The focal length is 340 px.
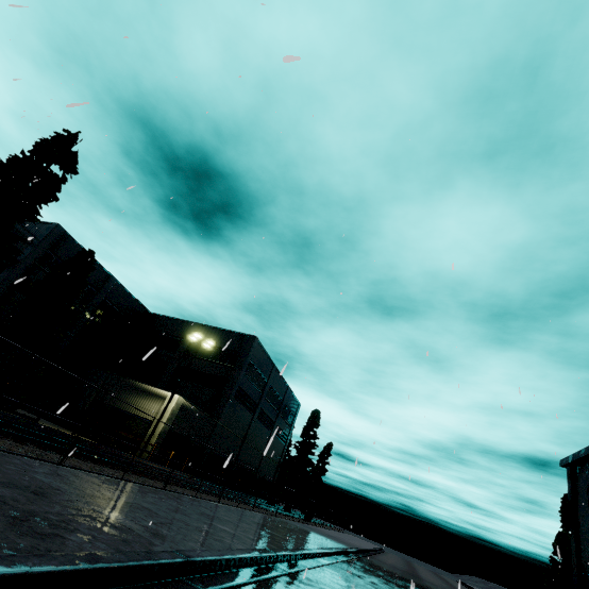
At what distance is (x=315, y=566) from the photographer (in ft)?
35.9

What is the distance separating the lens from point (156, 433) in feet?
87.6

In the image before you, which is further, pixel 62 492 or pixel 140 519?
pixel 140 519

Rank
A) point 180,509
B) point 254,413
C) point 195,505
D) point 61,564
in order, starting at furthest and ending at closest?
point 254,413, point 195,505, point 180,509, point 61,564

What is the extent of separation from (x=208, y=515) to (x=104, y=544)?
25.0 feet

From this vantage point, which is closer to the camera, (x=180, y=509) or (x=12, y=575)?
(x=12, y=575)

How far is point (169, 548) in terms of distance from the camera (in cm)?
531

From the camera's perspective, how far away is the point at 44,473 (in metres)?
6.99

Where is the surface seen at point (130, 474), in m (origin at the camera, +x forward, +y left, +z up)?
(12.73, 6.10, -6.76)

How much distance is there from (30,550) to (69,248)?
123 ft

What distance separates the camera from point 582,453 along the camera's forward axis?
35.7m

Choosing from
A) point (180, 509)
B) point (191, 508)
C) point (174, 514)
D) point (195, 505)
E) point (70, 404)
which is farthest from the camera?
point (70, 404)

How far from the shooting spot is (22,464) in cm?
708

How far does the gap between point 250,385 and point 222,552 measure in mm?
34864

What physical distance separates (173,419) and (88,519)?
25.0m

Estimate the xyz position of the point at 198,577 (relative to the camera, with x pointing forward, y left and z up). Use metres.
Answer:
(5.20, 1.46, -4.33)

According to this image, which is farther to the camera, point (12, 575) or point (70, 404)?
point (70, 404)

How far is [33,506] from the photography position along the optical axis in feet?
15.2

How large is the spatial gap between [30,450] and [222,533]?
5.57 m

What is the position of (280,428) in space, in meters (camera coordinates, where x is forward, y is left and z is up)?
(51.94, 2.20, -20.77)

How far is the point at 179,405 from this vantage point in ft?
93.3

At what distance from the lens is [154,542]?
5268 millimetres

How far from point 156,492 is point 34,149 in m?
19.2
